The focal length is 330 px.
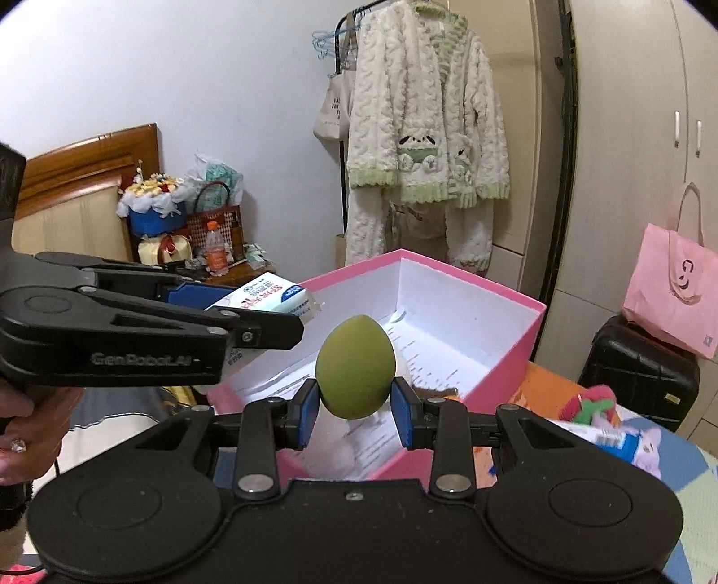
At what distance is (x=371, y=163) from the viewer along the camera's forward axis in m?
0.79

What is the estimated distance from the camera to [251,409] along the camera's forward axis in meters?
0.09

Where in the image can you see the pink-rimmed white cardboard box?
(530, 324)

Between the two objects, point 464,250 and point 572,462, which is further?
point 464,250

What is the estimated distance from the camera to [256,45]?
97.2cm

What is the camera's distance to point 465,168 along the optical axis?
0.94 meters

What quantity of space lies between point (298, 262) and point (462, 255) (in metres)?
0.73

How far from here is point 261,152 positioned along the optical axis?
121.2cm

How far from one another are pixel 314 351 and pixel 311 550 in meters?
0.35

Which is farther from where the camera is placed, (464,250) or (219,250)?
(464,250)

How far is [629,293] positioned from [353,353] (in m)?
0.86

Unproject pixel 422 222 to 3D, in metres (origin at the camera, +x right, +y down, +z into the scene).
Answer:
(0.292, -0.377, 1.346)

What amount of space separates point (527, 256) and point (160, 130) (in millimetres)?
1426

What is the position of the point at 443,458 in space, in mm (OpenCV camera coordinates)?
(19, 31, 65)

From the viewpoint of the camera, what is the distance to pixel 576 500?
42 mm

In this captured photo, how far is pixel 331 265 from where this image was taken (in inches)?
62.83

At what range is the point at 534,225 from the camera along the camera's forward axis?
103.6 centimetres

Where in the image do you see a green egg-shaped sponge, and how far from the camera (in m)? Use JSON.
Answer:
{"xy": [356, 366], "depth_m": 0.138}

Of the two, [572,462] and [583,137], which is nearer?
[572,462]
